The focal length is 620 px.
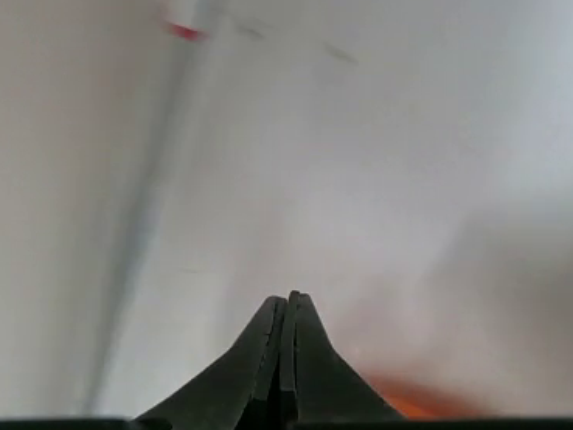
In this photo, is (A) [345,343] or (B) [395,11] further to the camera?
(A) [345,343]

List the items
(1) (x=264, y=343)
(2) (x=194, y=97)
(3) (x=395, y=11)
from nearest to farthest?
(1) (x=264, y=343), (3) (x=395, y=11), (2) (x=194, y=97)

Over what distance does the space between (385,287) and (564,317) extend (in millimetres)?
67

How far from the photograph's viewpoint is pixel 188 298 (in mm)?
330

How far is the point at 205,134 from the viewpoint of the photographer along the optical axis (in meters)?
0.277

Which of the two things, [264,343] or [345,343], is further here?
[345,343]

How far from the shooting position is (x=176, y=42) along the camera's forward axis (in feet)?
0.907

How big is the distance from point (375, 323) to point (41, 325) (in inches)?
10.25

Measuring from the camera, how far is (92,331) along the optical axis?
43.6cm

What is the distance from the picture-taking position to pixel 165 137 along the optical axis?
0.302 metres

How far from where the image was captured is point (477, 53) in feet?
0.578

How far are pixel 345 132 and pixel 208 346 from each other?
162 millimetres

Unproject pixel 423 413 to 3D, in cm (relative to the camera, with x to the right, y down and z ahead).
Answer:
(5.3, 7.6, 23.2)

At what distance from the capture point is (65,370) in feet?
1.539

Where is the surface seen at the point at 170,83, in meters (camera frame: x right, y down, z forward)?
(-0.054, -0.061, 0.288)

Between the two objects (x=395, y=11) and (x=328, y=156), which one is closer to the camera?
(x=395, y=11)

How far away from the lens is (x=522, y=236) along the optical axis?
7.21 inches

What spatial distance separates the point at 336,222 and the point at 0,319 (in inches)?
9.96

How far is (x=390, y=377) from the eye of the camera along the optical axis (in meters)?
0.240

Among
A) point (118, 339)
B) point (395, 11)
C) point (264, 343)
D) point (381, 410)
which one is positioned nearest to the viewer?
point (381, 410)

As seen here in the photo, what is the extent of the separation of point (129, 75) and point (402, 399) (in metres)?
0.188

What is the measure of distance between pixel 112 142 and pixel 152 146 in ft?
0.068

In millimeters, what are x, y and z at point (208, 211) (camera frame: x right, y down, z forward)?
(-37, -1, 293)
